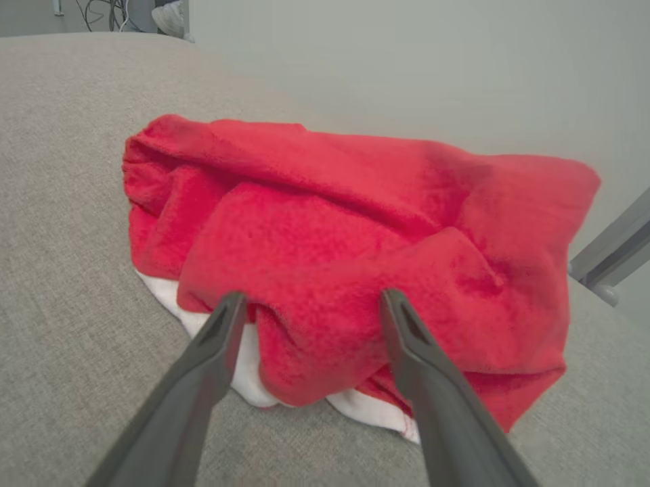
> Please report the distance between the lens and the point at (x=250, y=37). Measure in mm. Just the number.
729
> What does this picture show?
It shows a gripper's two fingers in front of a rumpled piece of red and white fabric.
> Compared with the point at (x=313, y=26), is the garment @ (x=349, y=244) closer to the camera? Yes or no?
yes
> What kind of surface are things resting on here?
It is a plain grey surface with a finely speckled look.
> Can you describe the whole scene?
A crumpled bright red cloth with some white fabric showing along its lower edge lies on a grey surface. Two dark gripper fingers reach in from the bottom of the picture. Behind are a pale, plain background, a grey metal-looking bar at the right and some cables at the top left.
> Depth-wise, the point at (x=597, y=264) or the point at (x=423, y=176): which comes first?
point at (x=423, y=176)
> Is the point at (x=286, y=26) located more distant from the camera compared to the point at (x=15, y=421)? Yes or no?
yes
